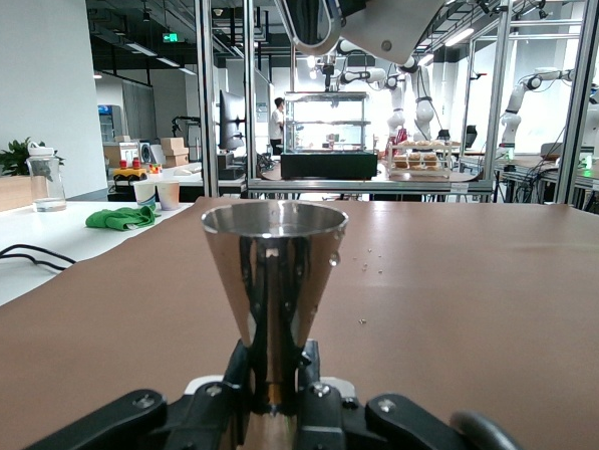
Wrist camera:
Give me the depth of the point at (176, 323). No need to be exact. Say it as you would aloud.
Eighteen inches

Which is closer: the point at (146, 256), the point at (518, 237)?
The point at (146, 256)

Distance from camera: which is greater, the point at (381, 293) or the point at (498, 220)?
The point at (498, 220)

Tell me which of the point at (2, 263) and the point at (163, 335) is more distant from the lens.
The point at (2, 263)

